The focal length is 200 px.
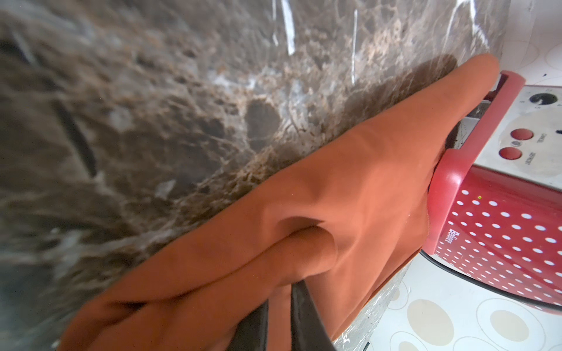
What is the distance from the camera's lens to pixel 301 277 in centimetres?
8.1

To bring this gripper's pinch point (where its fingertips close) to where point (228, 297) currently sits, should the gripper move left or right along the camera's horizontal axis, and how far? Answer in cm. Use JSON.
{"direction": "left", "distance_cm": 1.7}

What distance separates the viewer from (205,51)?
0.173 ft

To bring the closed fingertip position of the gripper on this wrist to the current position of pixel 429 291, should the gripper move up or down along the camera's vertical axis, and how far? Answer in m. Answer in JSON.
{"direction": "down", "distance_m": 0.253}

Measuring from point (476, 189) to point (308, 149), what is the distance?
23.7 cm

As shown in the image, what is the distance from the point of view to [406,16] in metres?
0.105

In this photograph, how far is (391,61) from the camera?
0.111 metres

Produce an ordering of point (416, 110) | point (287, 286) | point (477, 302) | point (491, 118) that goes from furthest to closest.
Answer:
1. point (477, 302)
2. point (491, 118)
3. point (416, 110)
4. point (287, 286)

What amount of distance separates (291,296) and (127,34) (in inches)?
3.74

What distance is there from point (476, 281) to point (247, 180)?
41.8 cm

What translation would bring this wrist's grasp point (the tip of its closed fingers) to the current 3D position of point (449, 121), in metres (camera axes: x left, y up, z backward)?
(-0.125, 0.087, -0.048)

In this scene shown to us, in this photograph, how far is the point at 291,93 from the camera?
0.076 metres

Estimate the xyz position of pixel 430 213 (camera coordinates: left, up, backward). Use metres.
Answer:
(-0.214, -0.050, -0.277)

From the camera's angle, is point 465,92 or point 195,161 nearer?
point 195,161

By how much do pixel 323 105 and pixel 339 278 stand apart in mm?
104

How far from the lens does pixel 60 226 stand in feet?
0.155

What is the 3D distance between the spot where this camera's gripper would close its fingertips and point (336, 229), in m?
0.038

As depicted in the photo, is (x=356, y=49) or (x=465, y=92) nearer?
(x=356, y=49)

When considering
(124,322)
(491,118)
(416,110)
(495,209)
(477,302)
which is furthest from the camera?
(477,302)

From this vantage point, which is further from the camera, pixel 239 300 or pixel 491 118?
pixel 491 118

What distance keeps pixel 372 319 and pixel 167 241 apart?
1.897 feet

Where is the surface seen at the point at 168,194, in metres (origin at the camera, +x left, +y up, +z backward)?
(0.034, -0.006, -0.060)

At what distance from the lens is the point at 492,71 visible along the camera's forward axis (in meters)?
0.176

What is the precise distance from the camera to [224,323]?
64mm

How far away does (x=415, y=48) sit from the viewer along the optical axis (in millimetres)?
123

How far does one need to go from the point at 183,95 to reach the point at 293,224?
58mm

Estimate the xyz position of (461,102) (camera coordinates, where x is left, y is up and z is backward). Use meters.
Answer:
(-0.140, 0.052, -0.150)
